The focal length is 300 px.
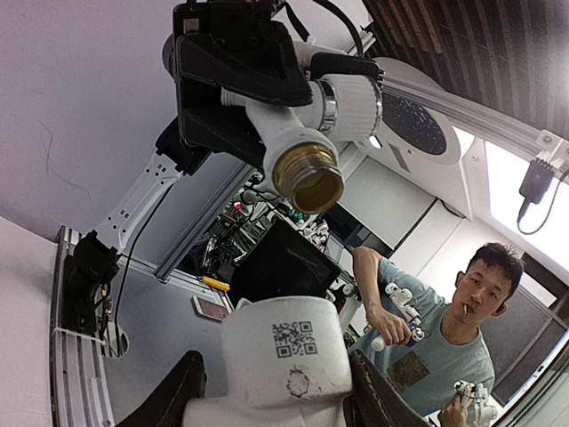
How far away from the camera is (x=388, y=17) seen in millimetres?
2071

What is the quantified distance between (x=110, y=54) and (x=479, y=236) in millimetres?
4747

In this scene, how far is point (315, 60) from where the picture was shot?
0.19 meters

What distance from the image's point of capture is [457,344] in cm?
74.9

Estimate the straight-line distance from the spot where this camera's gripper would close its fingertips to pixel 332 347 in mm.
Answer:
25

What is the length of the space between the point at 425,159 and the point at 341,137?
13.691 feet

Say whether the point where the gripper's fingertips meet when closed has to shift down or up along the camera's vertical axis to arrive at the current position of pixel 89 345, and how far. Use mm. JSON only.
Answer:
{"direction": "down", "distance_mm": 195}

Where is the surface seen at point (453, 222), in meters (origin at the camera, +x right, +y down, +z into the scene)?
(2.739, 0.226, 4.141)

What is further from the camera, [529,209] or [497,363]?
[497,363]

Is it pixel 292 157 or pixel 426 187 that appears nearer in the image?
pixel 292 157

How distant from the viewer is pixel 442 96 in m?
0.44

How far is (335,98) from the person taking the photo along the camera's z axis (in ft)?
0.46

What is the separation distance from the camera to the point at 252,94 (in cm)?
12.1

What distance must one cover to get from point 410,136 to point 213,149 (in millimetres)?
3540

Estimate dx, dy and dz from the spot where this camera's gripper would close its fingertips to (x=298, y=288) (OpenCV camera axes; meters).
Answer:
(0.124, 0.414, 1.617)

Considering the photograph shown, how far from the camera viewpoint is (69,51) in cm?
43.4

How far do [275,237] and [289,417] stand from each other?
165.0cm

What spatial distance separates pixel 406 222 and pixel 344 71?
16.211 feet

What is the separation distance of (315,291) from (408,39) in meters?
2.15

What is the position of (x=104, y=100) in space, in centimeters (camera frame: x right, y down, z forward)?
(-35.0, -21.9, 52.0)

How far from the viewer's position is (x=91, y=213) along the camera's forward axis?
2.050 ft

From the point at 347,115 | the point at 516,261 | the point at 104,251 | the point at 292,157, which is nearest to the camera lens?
the point at 292,157

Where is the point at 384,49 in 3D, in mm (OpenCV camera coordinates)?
(1046, -1543, 2542)

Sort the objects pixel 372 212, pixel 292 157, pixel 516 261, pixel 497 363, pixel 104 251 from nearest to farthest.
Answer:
pixel 292 157, pixel 104 251, pixel 516 261, pixel 497 363, pixel 372 212

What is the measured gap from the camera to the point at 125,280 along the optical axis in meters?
0.67

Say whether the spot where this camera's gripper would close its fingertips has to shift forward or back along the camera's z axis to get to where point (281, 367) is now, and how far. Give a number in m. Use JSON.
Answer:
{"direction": "back", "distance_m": 0.022}

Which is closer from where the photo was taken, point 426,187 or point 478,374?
point 478,374
